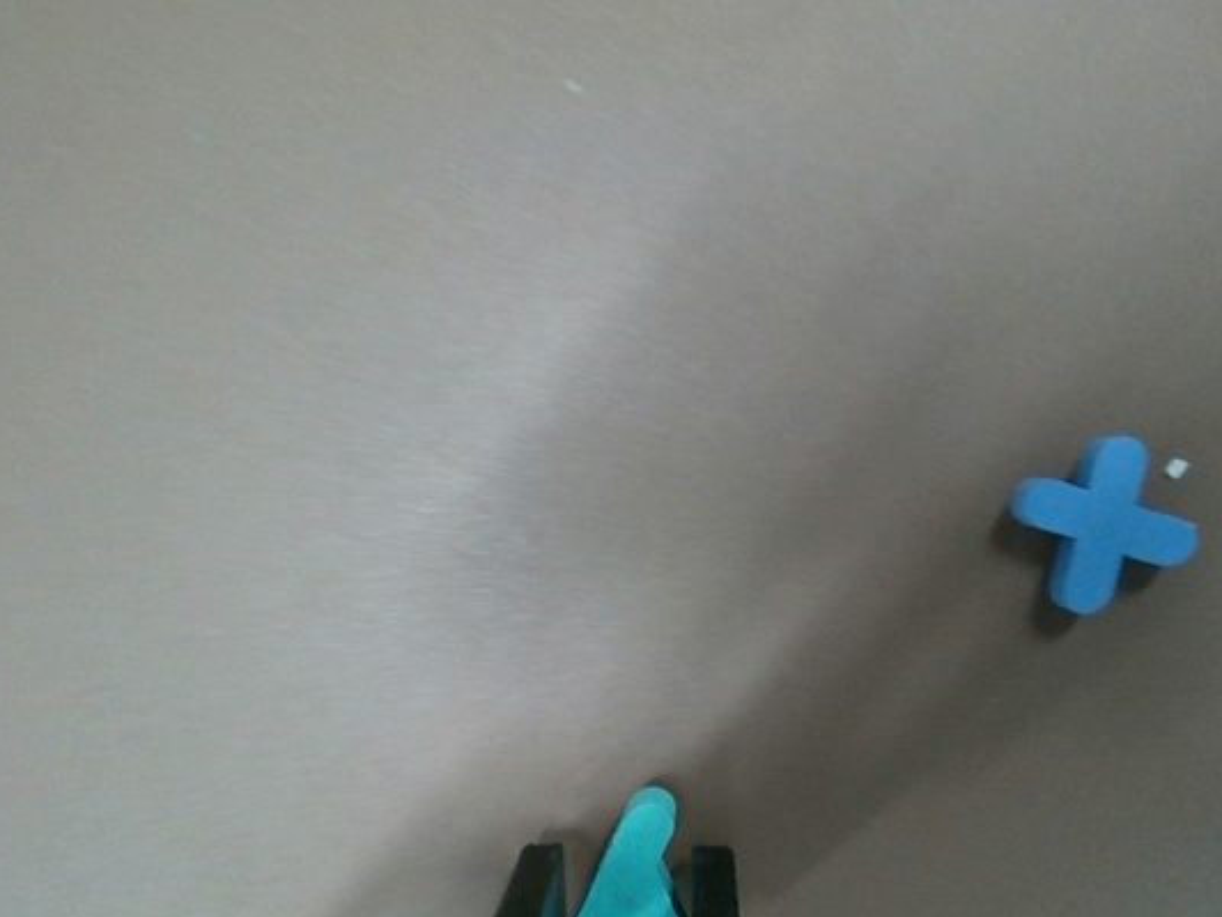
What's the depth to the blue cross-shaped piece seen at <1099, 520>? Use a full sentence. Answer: Along the camera's viewing axis, the blue cross-shaped piece seen at <1099, 520> is 14.7 centimeters out.
